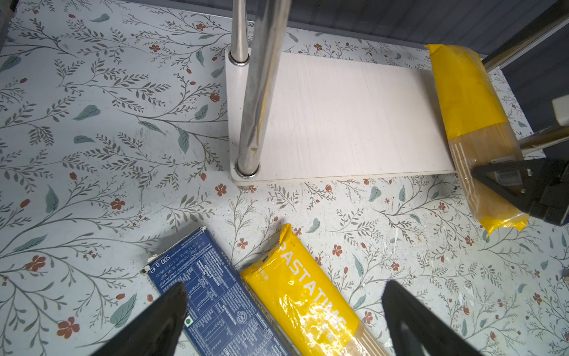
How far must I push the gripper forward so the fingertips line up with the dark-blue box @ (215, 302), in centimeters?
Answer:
~8.3 cm.
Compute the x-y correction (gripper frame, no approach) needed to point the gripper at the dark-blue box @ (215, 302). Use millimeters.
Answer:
Left: 76 mm / down: 131 mm.
